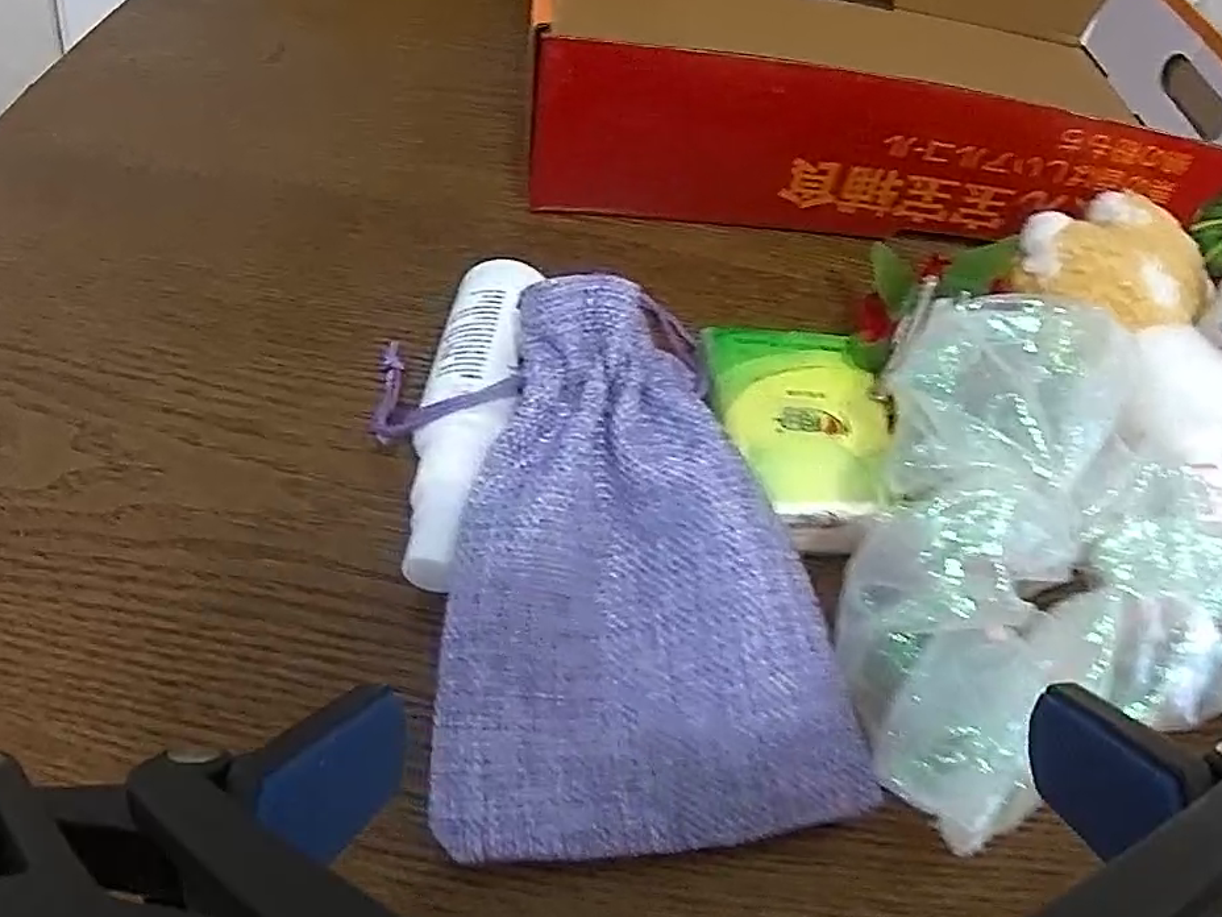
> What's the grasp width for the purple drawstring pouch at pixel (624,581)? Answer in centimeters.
8.9 cm
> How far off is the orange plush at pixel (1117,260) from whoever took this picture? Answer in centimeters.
28.2 cm
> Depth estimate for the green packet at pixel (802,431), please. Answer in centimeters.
26.1 cm
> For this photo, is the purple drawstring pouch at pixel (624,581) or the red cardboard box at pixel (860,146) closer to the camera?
the purple drawstring pouch
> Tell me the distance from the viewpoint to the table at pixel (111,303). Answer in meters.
0.268 m
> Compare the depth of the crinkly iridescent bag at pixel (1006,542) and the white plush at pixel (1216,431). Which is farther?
the white plush
